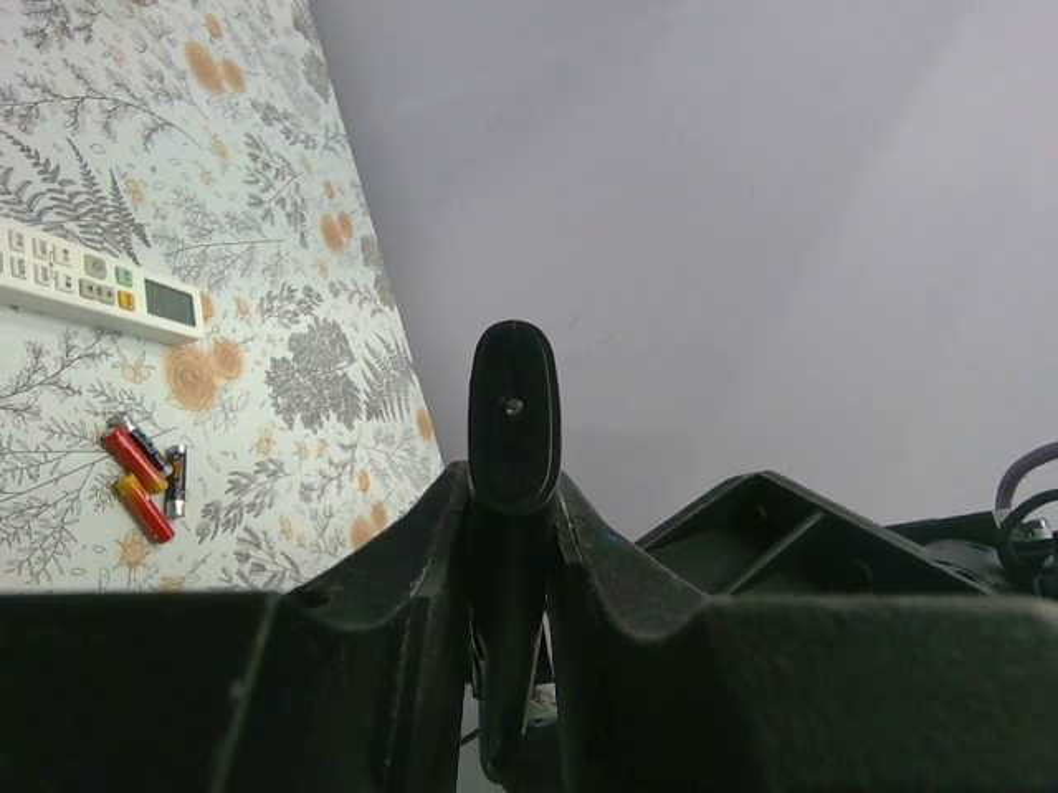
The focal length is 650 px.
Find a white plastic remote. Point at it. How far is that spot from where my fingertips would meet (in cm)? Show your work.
Where the fingertips would meet: pixel (510, 481), depth ≈ 14.9 cm
White plastic remote: pixel (60, 280), depth ≈ 31.3 cm
Forward = object depth - fingertip depth = 31.3 - 14.9 = 16.4 cm
Right of the fingertips ≈ -22.2 cm
Down from the fingertips ≈ -7.8 cm
Straight-line distance = √(forward² + right² + down²) = √(16.4² + (-22.2)² + (-7.8)²) = 28.7 cm
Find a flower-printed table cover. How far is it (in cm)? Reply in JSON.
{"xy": [174, 141], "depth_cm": 45.0}
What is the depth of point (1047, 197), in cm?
64.7
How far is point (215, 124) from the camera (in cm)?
50.3
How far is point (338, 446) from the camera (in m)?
0.569
